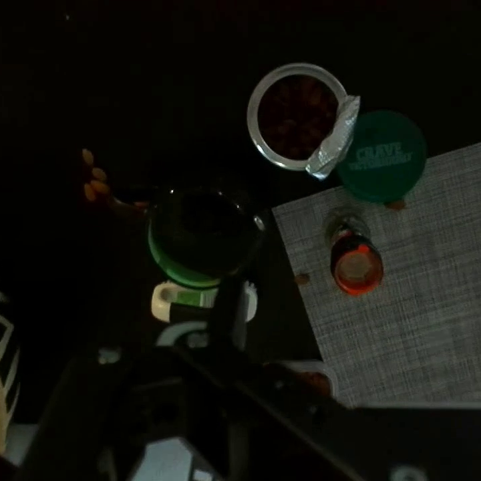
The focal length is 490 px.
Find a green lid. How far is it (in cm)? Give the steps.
Position in the image: (383, 155)
Opposite edges: (365, 201), (404, 116)
Size in pixels = sqrt((404 - 365)^2 + (201 - 116)^2) = 94 px
Real size ≈ 8.7 cm
Depth = focal length * real size / size in pixels = 490 * 8.7 / 94 = 45.4 cm
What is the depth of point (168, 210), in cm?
40.3
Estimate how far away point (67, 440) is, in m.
0.08
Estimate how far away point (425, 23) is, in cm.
43.0
